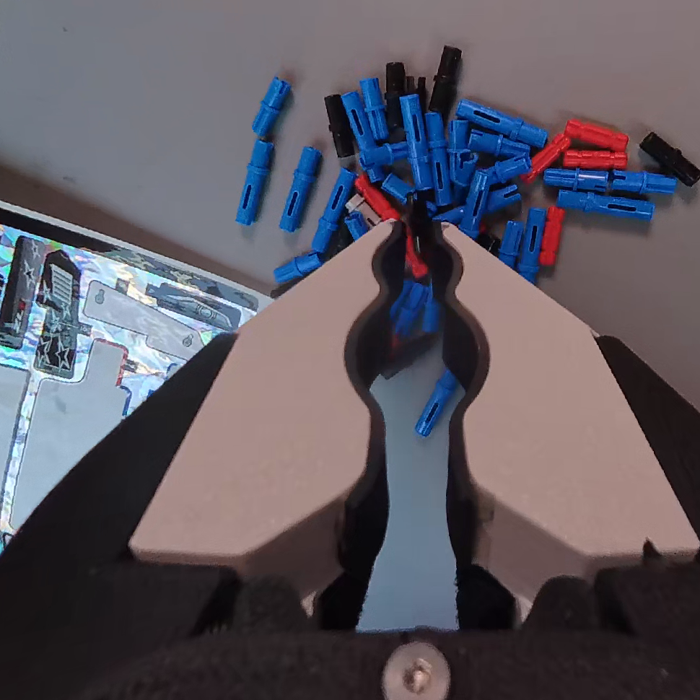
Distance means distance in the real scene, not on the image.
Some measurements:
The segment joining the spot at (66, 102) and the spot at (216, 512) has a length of 15.0cm.
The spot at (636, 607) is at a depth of 6.0cm.
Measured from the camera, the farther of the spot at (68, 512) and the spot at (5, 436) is the spot at (5, 436).
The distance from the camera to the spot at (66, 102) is 17.3cm.
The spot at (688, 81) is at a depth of 12.5cm.
